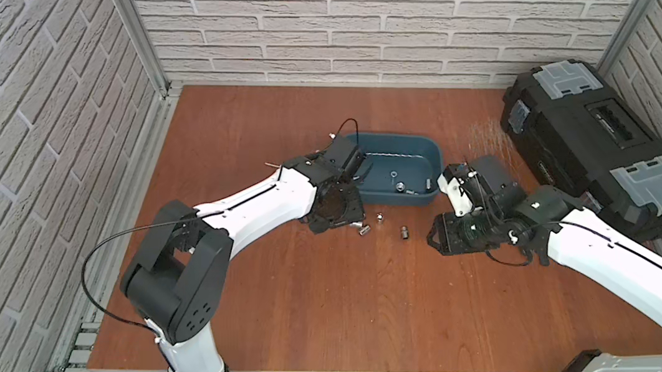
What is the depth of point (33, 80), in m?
0.76
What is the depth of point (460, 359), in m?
0.81
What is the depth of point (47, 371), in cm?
82.5
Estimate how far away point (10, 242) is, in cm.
72.2
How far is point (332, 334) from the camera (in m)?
0.83
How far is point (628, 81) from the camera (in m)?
1.12
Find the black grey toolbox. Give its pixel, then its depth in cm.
(571, 130), 93.0 cm
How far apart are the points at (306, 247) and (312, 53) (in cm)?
51.3
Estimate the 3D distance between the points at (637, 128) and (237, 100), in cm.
93.5
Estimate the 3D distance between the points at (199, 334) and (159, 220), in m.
0.14
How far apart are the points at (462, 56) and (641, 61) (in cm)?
41.7
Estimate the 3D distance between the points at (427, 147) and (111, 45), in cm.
75.2
